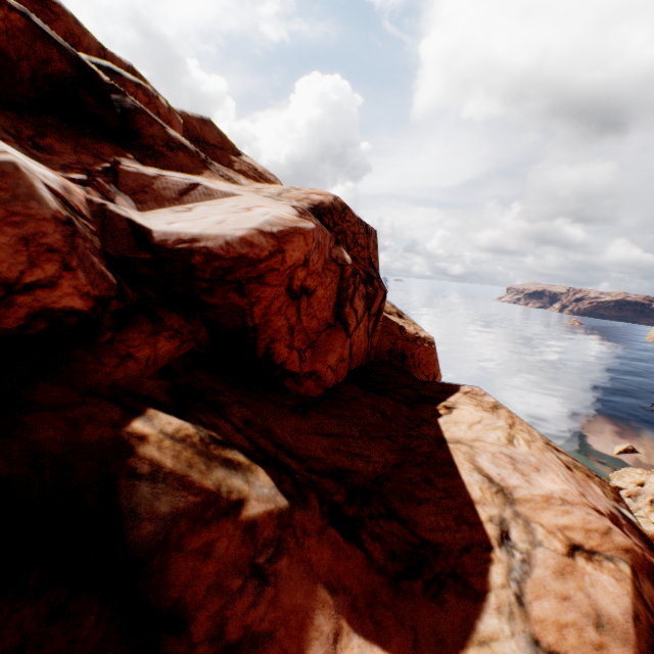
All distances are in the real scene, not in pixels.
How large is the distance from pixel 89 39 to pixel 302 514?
24.7 m

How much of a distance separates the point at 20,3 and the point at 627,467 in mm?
57740

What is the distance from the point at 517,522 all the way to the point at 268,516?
5.67 m

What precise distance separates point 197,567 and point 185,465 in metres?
1.49

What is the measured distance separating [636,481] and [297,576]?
1578 inches

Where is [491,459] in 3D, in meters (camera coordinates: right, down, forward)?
(4.47, 3.61, 8.91)

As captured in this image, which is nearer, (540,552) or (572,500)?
(540,552)

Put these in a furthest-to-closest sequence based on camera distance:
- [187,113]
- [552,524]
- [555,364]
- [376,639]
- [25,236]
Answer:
[555,364], [187,113], [552,524], [25,236], [376,639]

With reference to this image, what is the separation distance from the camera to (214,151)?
2453cm

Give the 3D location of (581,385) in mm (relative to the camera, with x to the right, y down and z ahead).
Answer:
(50582, 11657, 64875)

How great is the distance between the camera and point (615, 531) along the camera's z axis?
7215mm

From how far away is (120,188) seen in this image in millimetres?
9977

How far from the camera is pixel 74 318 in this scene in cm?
619

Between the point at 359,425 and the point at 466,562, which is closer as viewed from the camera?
the point at 466,562

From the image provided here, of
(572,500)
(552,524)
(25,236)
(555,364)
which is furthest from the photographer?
(555,364)

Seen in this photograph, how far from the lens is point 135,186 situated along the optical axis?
417 inches

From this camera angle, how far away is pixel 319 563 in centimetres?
594

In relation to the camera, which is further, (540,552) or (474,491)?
(474,491)

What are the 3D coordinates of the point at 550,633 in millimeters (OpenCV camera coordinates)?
(3961, 5429, 5801)

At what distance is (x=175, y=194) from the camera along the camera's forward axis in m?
11.2

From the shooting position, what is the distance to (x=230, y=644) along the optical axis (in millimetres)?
4641

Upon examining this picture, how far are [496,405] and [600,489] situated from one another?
11.4 ft

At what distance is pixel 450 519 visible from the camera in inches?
294
